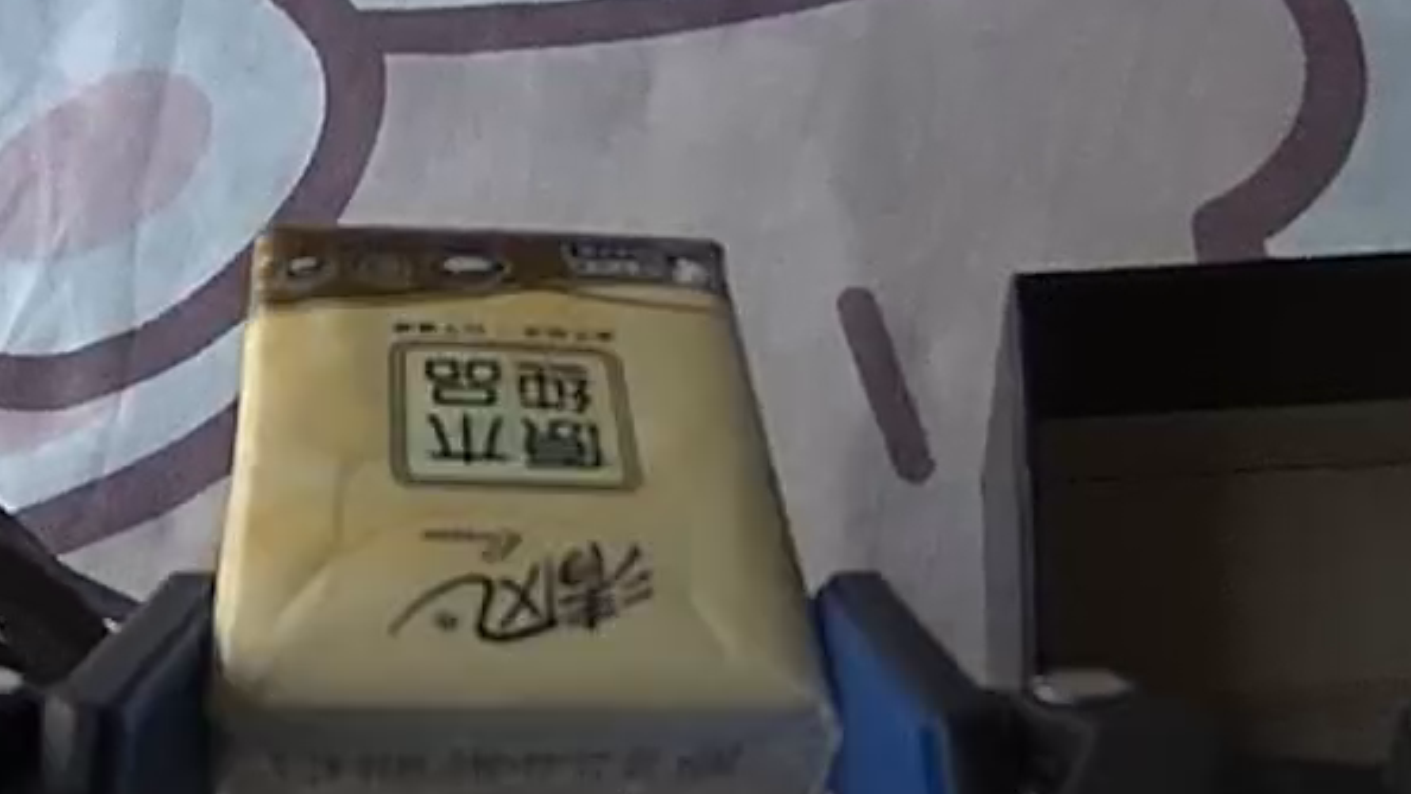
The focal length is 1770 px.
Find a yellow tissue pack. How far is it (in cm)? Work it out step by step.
Location: (507, 602)
Edge pixels: (223, 547), (793, 565)
Span in the image = √((793 - 223)² + (565 - 547)²) = 570 px
Real span ≈ 4.4 cm
Depth = focal length × real span / span in the image = 1770 × 4.4 / 570 = 13.7 cm
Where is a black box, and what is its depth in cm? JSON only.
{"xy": [1312, 495], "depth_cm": 26.0}
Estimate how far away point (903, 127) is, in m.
0.315
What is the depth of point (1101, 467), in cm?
26.2
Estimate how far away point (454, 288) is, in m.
0.160
